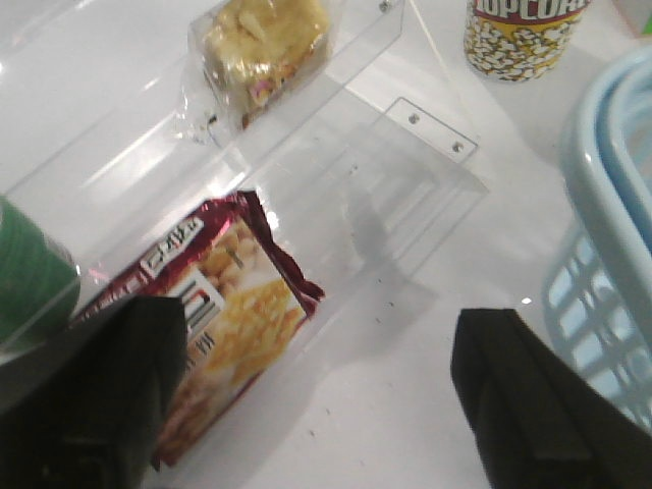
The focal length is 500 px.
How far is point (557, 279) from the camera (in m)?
0.306
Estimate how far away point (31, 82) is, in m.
0.506
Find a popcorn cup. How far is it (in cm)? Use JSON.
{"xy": [517, 40], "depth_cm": 41.0}
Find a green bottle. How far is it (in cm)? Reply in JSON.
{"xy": [39, 277], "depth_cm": 24.6}
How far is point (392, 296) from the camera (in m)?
0.371
